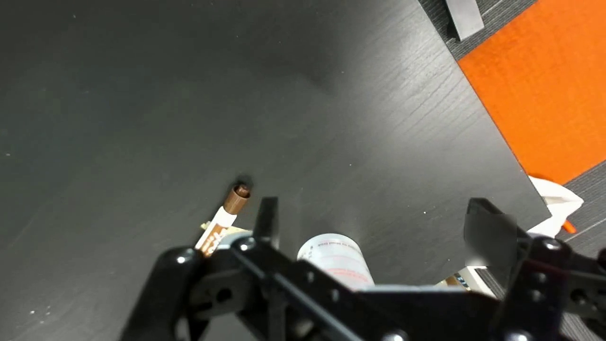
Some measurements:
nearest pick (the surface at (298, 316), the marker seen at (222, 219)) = surface at (298, 316)
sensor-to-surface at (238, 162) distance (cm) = 31.1
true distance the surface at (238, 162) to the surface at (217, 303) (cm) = 20.6
